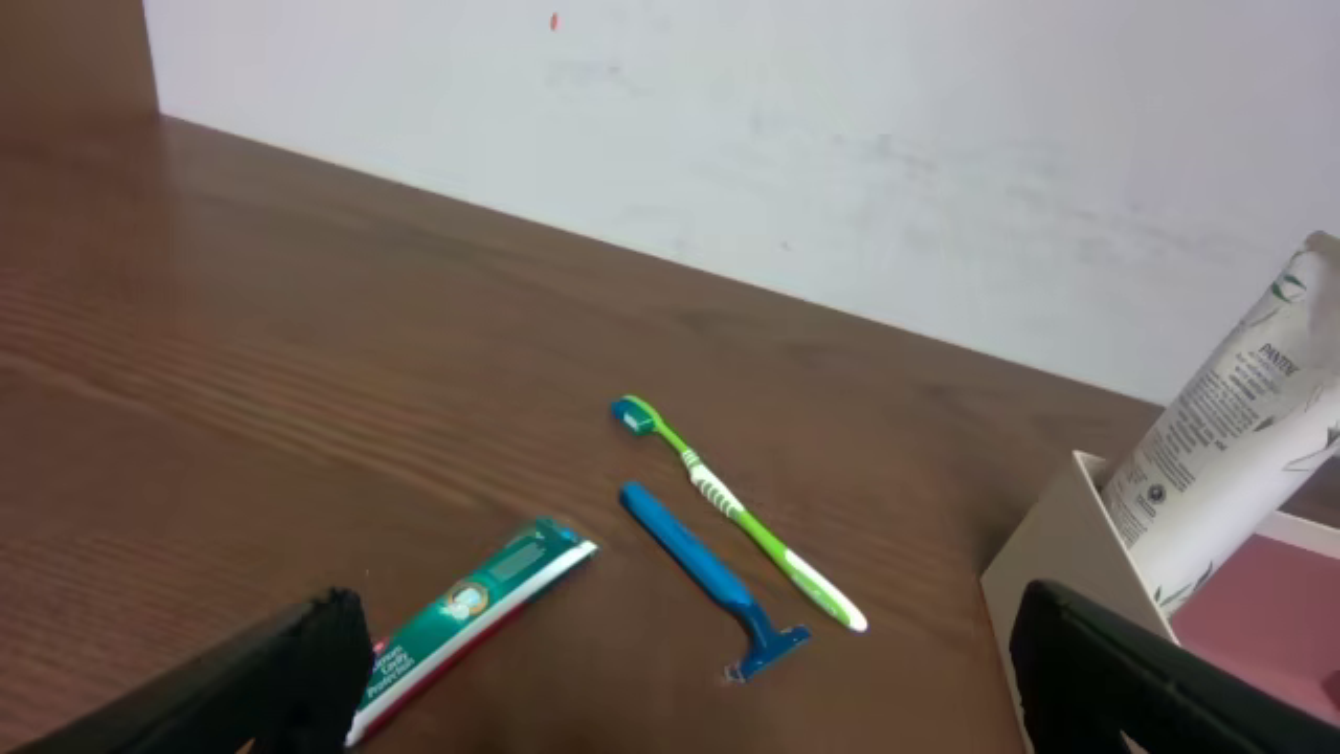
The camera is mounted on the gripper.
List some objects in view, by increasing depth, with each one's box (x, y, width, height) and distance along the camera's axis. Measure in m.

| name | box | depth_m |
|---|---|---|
| white tube | [1101, 232, 239, 384] | 0.247 |
| blue razor | [620, 482, 190, 201] | 0.289 |
| green toothpaste box | [345, 517, 252, 229] | 0.294 |
| white box | [980, 452, 360, 300] | 0.334 |
| green toothbrush | [611, 396, 258, 237] | 0.398 |

